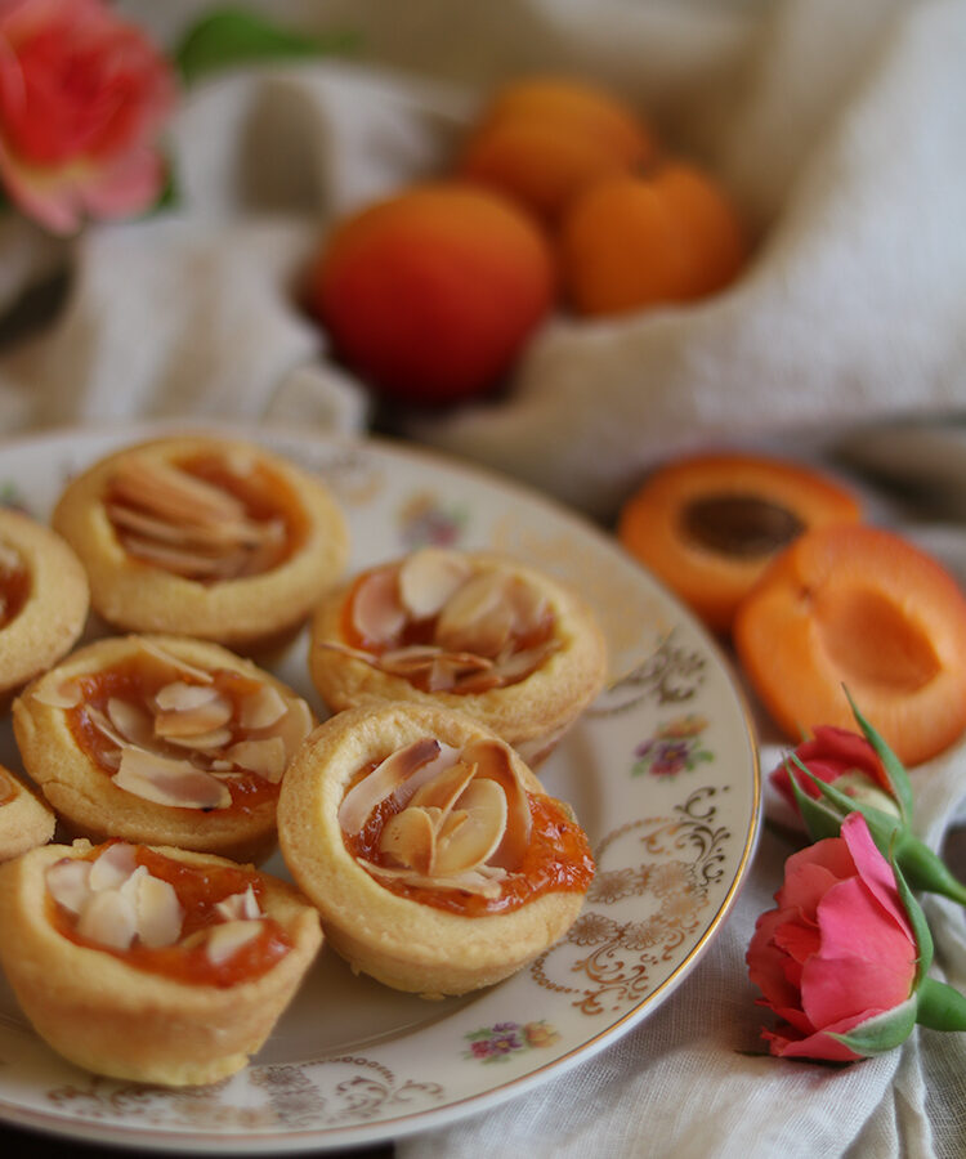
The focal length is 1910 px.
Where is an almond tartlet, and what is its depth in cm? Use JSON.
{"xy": [430, 848], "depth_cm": 29.5}
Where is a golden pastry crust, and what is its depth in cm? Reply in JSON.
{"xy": [379, 909], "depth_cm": 28.9}
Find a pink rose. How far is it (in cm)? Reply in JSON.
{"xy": [835, 949], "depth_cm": 28.9}
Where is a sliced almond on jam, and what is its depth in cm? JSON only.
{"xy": [169, 782], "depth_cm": 31.0}
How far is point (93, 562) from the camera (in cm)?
35.1
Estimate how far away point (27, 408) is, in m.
0.427
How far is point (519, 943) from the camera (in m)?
0.291
